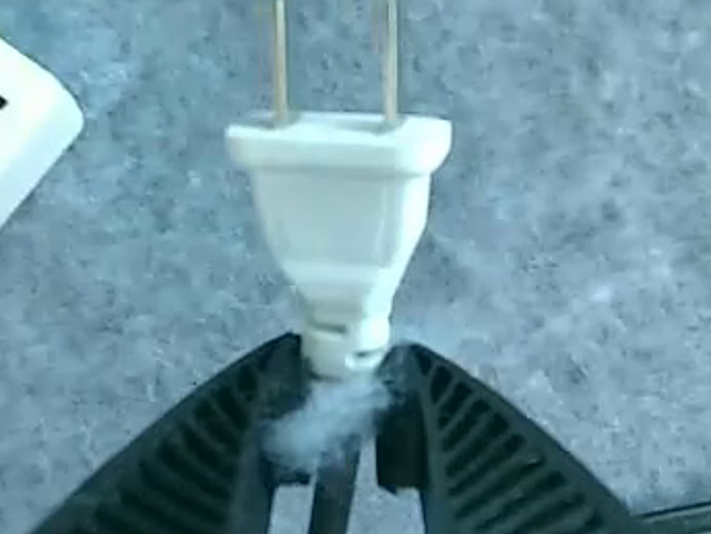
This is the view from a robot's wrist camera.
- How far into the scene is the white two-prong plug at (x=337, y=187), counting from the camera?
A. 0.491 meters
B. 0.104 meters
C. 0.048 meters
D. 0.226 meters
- B
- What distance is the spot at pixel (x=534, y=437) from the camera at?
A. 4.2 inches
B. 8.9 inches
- A
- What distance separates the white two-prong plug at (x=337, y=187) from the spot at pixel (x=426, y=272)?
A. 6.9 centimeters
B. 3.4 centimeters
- A
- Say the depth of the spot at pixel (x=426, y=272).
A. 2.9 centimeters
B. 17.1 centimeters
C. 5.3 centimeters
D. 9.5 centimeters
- B
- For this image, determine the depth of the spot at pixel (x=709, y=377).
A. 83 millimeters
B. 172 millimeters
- B
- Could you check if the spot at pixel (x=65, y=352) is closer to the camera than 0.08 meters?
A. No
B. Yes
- A
